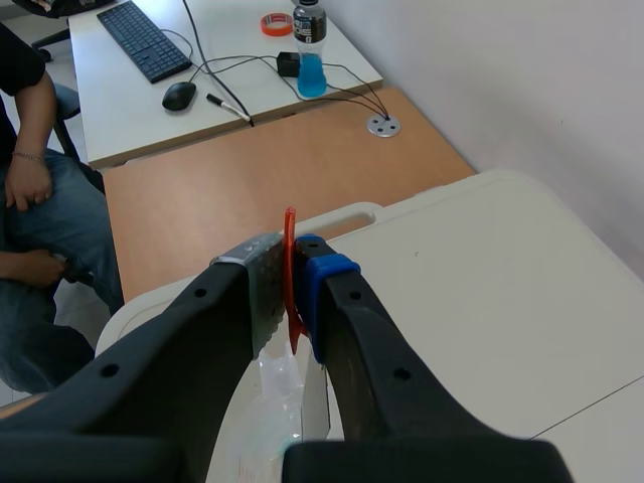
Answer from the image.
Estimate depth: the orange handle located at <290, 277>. 124 mm
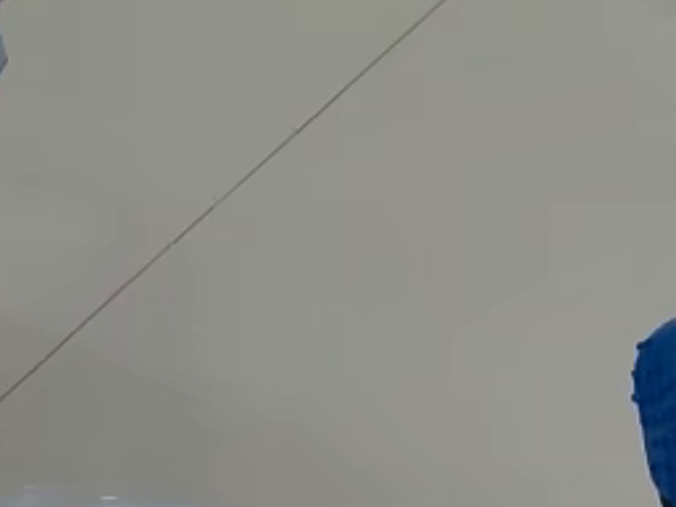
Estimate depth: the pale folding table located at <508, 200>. 433 mm
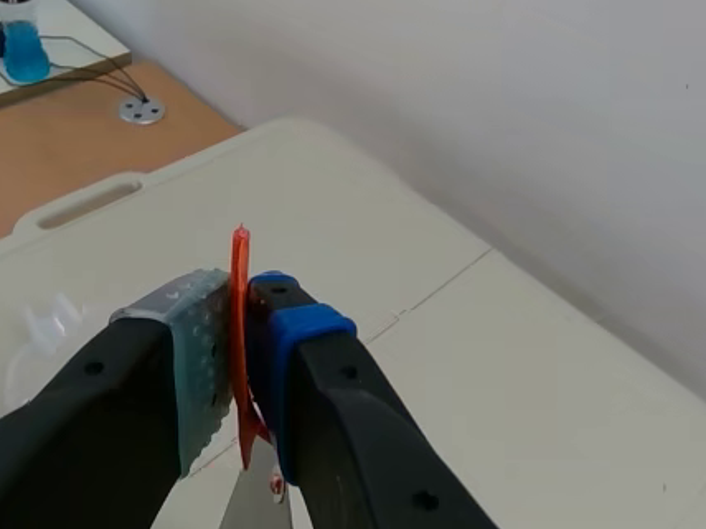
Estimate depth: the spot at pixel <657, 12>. 576 mm
